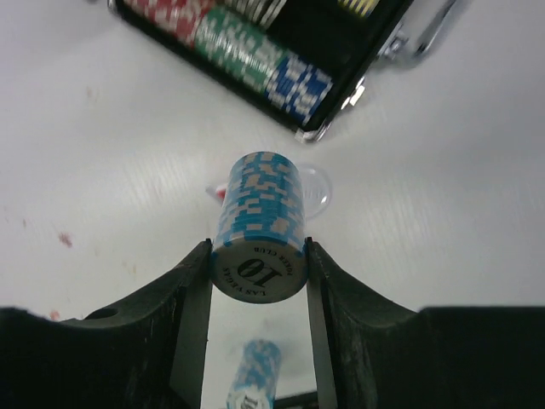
(1) I'd like to know which is nearer the camera: pixel <192, 113> or pixel <269, 30>.
Solution: Pixel <269, 30> is in front.
(2) I'd like to know which is nearer the camera: pixel <483, 330> or pixel <406, 244>.
Solution: Pixel <483, 330> is in front.
(3) Please tell me the depth of pixel <280, 383> as seen from the camera. In centimetres, please.
Solution: That's 34.8 cm.
(4) Quick check: how far is pixel <269, 30> from pixel <127, 96>, in centimetres?
Solution: Around 14.8 cm.
